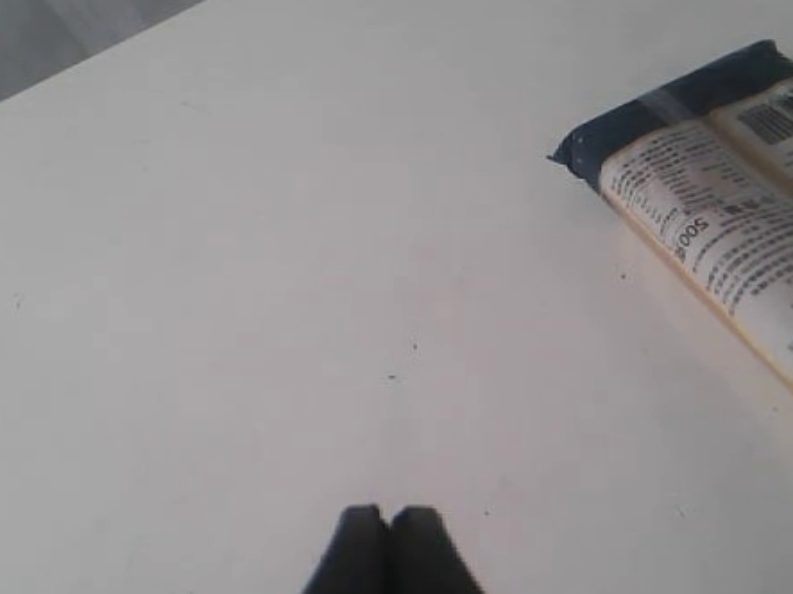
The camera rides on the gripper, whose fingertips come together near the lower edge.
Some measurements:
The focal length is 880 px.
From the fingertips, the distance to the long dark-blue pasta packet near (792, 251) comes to 183mm.
